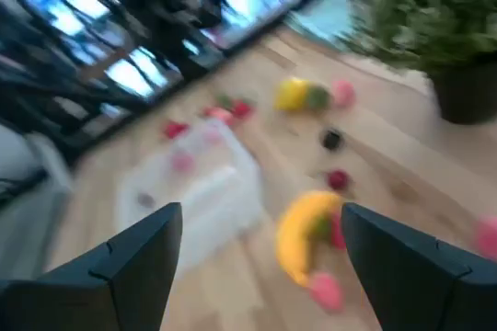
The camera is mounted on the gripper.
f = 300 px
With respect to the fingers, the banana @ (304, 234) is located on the right.
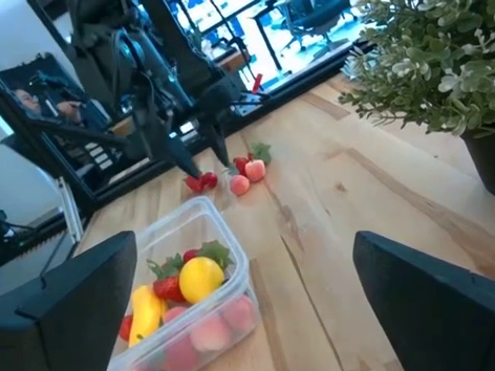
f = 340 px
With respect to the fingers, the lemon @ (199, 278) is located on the left.
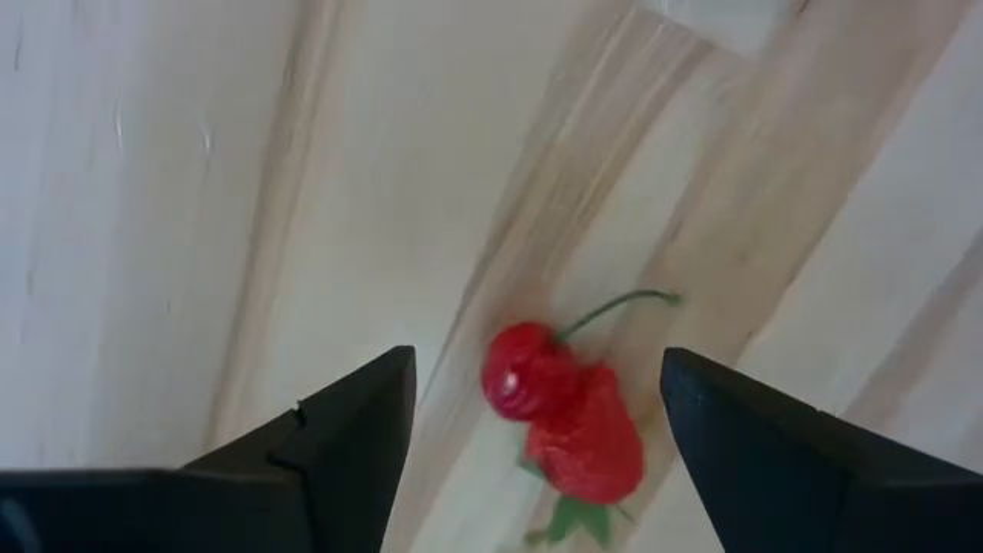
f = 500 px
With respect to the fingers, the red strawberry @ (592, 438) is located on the right.
